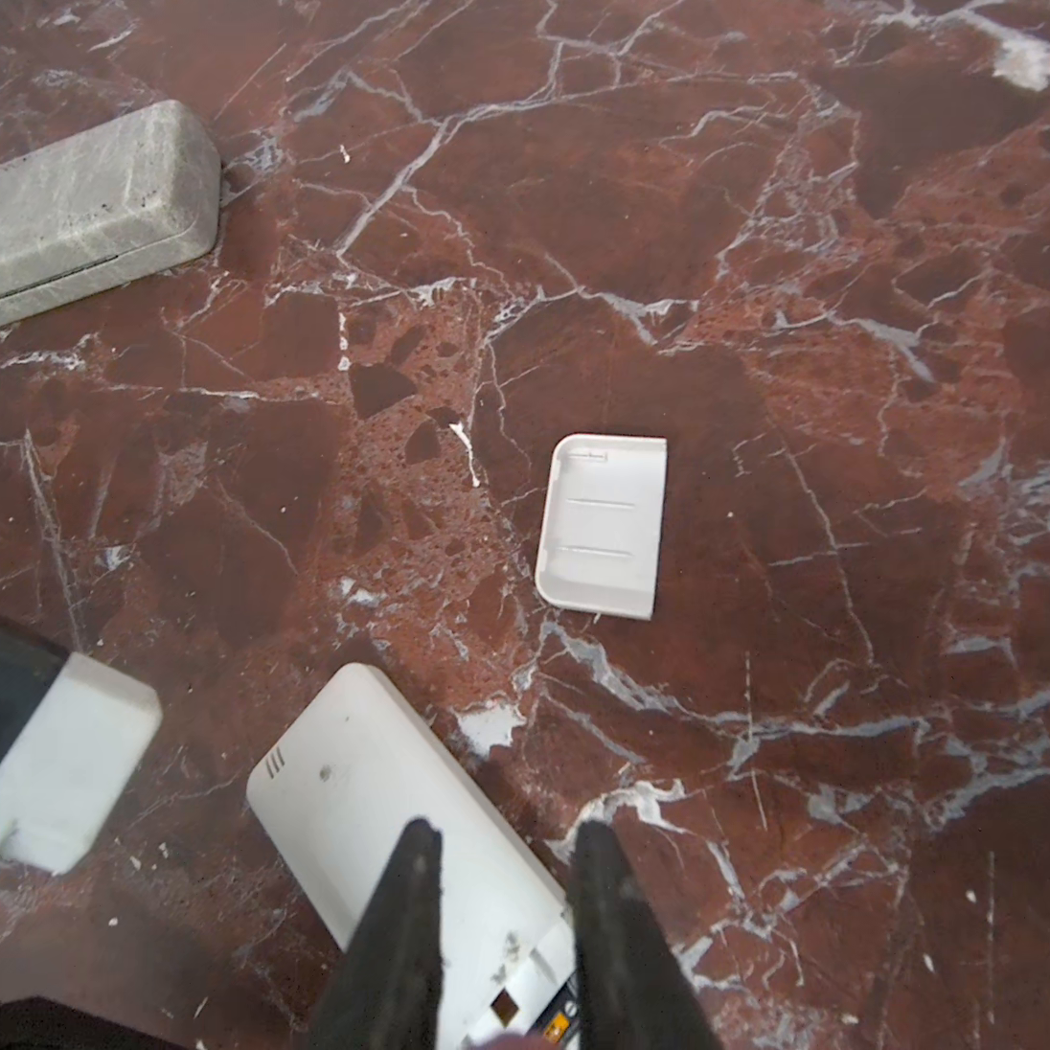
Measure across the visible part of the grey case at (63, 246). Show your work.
Physical size ≈ 7.2 cm
Opposite edges: (30, 153), (82, 297)
Apparent size = √((82 - 30)² + (297 - 153)²) = 153 px
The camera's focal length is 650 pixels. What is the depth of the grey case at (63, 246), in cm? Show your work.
Distance = focal length · physical size / apparent size = 650 · 7.2 / 153 = 30.6 cm
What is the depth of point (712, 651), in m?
0.197
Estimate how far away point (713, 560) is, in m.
0.206
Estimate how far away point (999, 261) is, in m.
0.215
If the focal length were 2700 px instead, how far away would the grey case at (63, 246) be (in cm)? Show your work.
Distance = focal length · physical size / apparent size = 2700 · 7.2 / 153 = 127.1 cm
